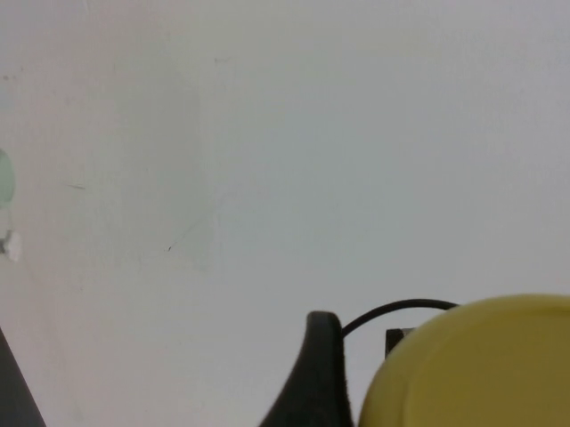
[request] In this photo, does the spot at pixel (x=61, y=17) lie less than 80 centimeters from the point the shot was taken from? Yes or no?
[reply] Yes.
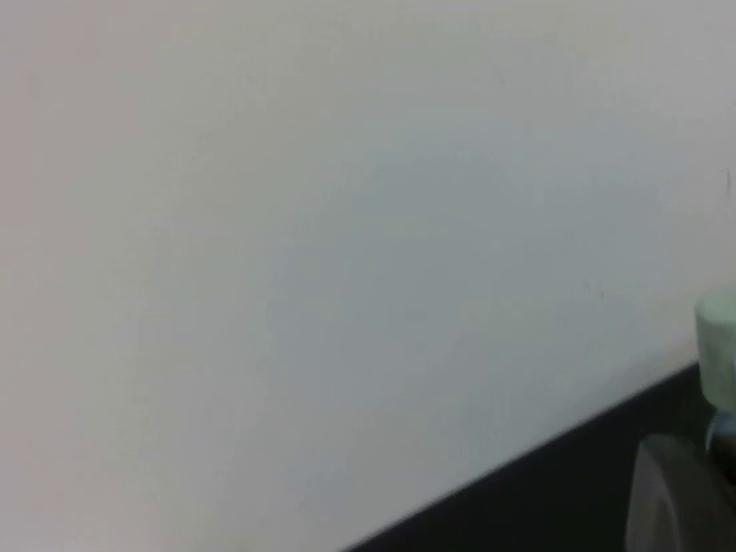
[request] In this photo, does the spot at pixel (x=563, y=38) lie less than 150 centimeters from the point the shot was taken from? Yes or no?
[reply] Yes.
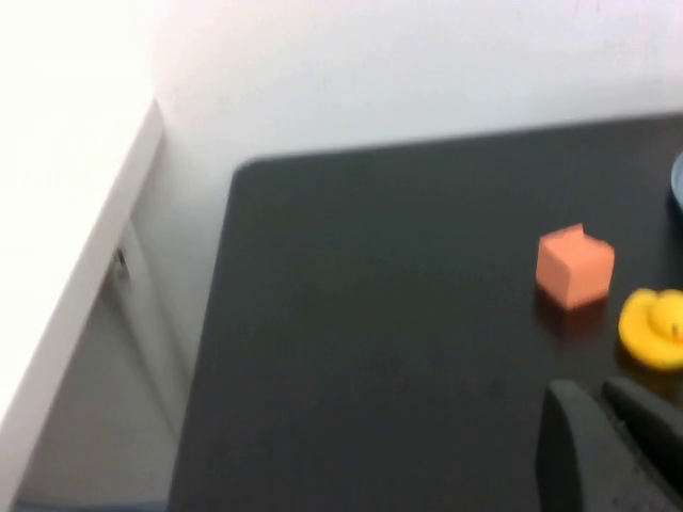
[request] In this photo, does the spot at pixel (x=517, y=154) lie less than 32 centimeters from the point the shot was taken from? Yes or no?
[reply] No.
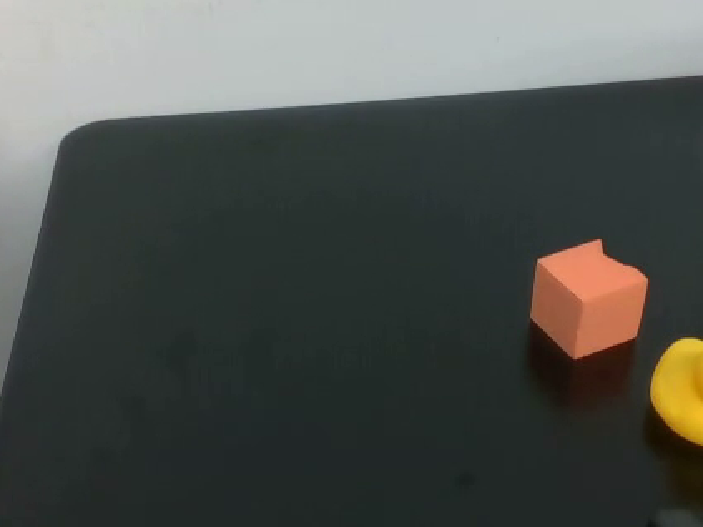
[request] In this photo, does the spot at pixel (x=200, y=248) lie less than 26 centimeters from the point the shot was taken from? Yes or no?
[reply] No.
